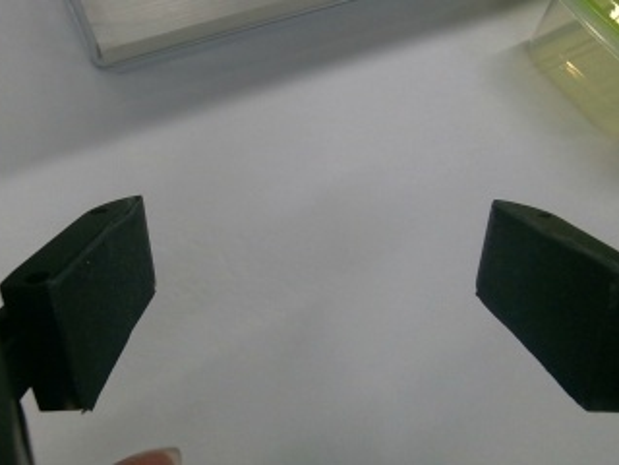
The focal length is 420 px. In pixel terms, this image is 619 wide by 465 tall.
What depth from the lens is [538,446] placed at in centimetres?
17.5

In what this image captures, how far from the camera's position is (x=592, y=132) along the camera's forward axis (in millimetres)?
254

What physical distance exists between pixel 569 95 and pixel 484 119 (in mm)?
64

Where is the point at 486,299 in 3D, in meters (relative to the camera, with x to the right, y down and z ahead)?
(0.043, 0.016, 0.103)

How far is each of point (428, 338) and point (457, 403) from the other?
0.092 ft

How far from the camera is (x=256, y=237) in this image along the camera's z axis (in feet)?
0.626

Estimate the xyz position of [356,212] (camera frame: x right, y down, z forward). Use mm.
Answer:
(23, -10, 206)

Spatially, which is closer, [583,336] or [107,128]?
[583,336]

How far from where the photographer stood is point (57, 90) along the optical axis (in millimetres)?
204

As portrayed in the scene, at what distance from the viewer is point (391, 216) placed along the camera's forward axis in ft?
0.683

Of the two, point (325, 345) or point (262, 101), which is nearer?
point (325, 345)

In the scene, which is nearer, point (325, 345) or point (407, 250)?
point (325, 345)

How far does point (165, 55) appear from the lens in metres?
0.226

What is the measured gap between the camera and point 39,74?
0.206 metres

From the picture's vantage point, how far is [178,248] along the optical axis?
0.182 meters

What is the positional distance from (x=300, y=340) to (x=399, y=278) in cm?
5.5

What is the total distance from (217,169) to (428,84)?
0.447ft

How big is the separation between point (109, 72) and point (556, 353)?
0.229 meters

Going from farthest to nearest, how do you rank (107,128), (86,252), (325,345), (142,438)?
(107,128) > (325,345) > (142,438) > (86,252)

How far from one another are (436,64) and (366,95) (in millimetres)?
55

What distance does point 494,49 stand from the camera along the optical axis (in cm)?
27.1

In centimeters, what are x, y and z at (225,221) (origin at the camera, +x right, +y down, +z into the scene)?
(-3.9, -0.5, 19.1)

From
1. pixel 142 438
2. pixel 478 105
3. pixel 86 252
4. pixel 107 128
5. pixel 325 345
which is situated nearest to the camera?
pixel 86 252
